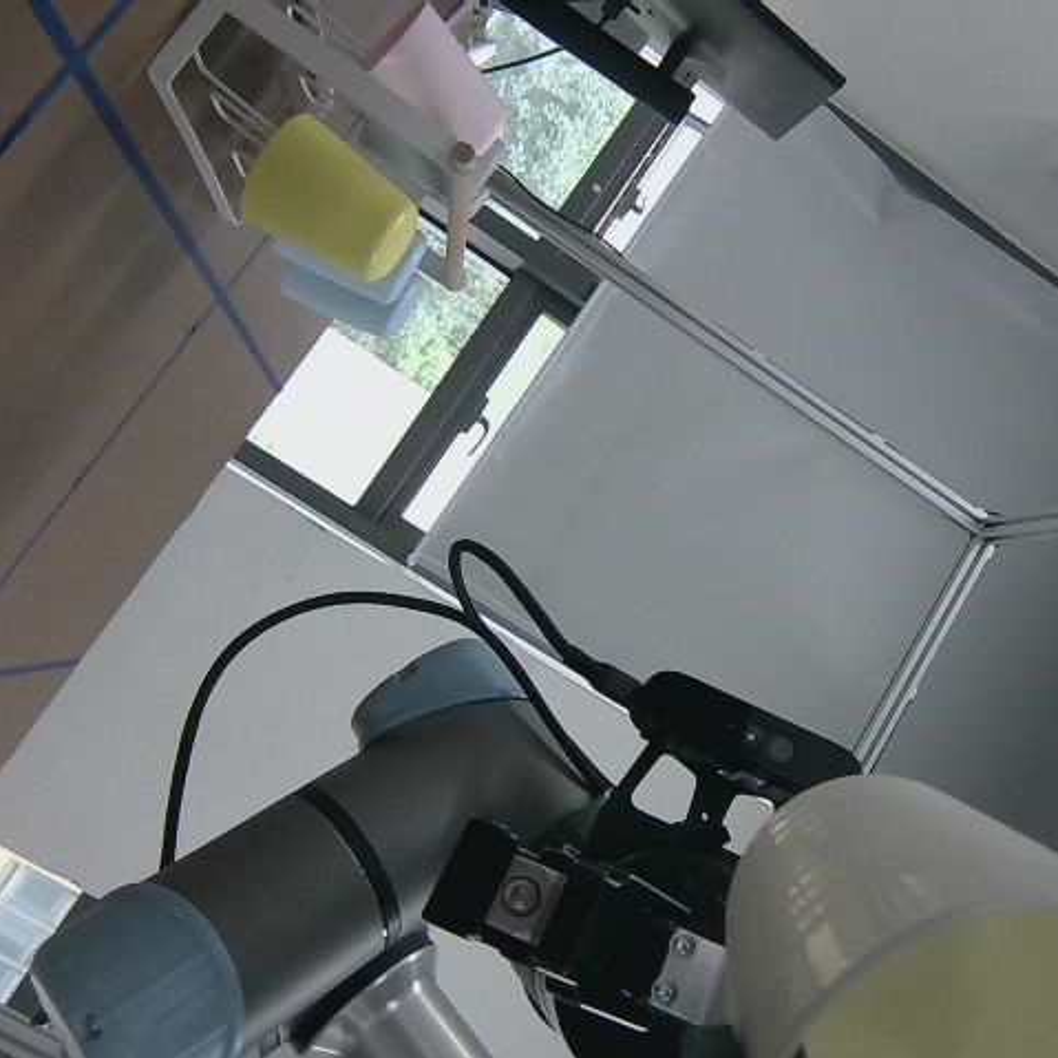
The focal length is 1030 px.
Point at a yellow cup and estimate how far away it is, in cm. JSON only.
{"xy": [312, 193], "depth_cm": 59.7}
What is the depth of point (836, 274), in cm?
286.9
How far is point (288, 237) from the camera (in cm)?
61.5
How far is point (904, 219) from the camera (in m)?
2.930
